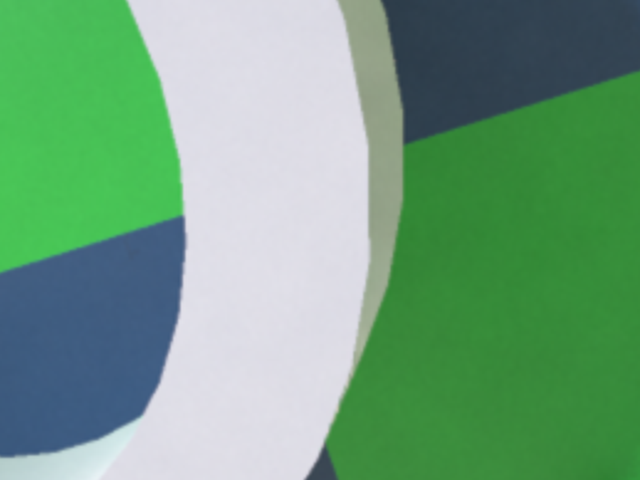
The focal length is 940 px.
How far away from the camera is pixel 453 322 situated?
0.100 m

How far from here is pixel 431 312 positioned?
100mm

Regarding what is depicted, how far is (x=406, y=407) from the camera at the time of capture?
0.104 m

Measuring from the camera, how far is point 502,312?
0.325ft

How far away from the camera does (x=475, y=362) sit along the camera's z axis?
0.101 m

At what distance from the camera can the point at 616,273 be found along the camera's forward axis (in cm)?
9.6

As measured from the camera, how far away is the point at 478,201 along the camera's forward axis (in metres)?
0.097

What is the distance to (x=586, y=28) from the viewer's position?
91mm
